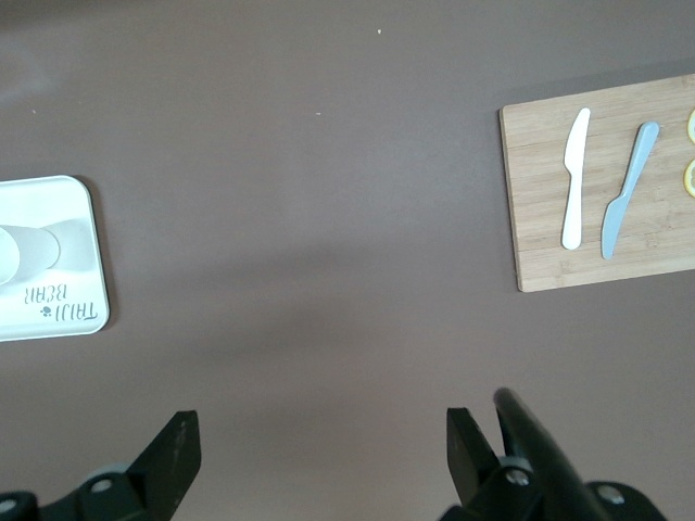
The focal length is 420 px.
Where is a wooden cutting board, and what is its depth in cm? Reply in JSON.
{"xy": [655, 243], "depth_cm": 53.3}
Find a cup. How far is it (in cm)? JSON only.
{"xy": [29, 250], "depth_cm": 52.1}
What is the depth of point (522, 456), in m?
0.125
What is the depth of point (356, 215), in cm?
55.6
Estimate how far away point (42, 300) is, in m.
0.590
